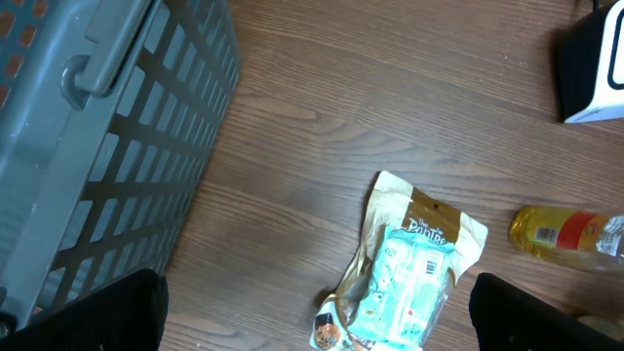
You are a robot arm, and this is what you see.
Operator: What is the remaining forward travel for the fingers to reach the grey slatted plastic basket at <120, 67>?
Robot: Approximately 7.6cm
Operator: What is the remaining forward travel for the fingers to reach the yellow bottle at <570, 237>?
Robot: Approximately 18.3cm
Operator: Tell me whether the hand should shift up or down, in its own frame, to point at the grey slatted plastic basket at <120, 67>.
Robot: Up
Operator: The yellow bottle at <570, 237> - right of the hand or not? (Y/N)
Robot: Y
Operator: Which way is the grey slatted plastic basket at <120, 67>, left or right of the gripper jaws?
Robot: Left
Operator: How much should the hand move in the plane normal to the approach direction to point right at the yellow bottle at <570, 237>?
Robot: 25.6cm to the right; 11.9cm down
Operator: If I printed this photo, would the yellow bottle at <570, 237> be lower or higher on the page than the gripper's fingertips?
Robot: Higher
